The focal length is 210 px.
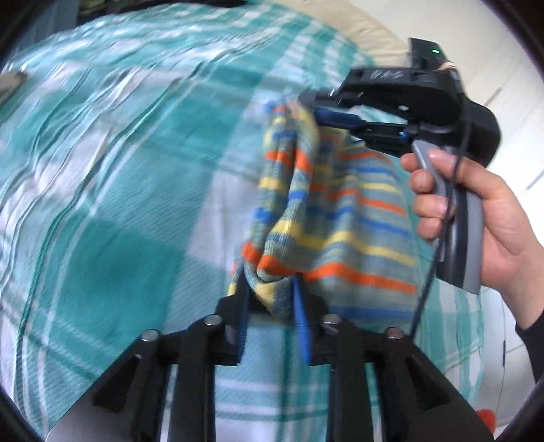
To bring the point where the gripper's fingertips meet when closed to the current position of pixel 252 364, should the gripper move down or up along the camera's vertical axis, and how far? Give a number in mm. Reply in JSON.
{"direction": "down", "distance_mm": 50}

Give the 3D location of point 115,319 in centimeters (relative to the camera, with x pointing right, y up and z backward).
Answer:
(-9.3, -5.7, -9.3)

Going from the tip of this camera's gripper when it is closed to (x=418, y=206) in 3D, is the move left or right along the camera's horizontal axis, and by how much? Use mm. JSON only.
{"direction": "right", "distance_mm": 116}

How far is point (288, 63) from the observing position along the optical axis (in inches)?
19.43

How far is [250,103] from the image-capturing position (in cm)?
25.3

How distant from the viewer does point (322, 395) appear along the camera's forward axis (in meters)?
0.113

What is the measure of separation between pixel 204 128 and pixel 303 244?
155 millimetres

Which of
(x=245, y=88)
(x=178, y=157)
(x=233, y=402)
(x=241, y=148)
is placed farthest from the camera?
(x=245, y=88)

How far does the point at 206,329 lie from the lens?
0.071 metres

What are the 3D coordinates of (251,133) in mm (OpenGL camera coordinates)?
(-20, 104, -220)

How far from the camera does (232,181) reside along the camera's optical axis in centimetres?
17.8

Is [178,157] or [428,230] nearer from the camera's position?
[428,230]

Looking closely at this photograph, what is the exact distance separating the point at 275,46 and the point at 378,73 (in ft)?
2.600

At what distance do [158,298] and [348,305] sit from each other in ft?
0.413

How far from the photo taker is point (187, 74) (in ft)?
0.748

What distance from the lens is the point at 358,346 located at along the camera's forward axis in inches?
2.37

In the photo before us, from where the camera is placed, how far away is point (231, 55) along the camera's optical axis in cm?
32.8

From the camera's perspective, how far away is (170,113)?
0.611ft

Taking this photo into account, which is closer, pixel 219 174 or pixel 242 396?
pixel 242 396

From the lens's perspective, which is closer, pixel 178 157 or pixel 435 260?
pixel 435 260

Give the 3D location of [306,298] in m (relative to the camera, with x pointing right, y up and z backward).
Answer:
(0.018, -0.035, -0.096)

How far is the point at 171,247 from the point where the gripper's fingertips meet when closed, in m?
0.070

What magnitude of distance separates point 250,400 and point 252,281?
0.255ft

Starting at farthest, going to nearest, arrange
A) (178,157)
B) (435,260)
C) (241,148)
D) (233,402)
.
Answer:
(241,148)
(178,157)
(435,260)
(233,402)

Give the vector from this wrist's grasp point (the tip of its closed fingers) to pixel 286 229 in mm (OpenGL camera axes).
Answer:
(11, 32, -6)

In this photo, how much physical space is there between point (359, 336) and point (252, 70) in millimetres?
394

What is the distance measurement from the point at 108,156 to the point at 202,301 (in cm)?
14.6
